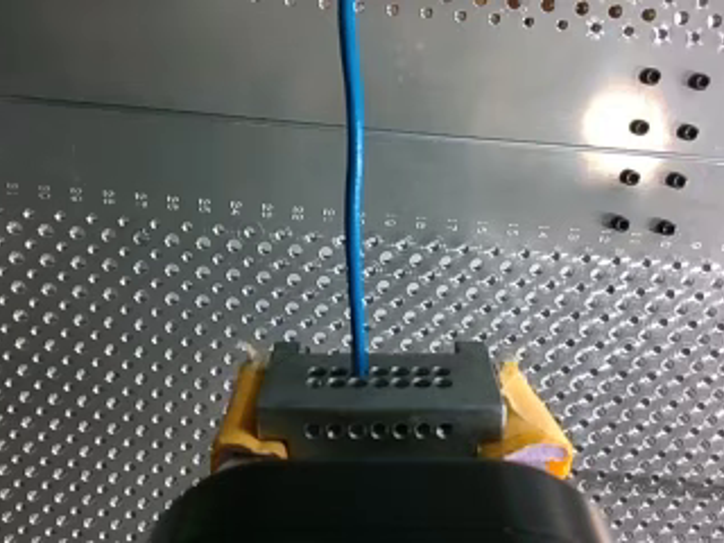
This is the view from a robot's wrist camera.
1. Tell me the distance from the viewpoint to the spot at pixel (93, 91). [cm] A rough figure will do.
42 cm
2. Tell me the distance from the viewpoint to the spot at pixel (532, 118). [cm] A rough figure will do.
42 cm
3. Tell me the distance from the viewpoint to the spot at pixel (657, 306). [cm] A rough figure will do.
46 cm
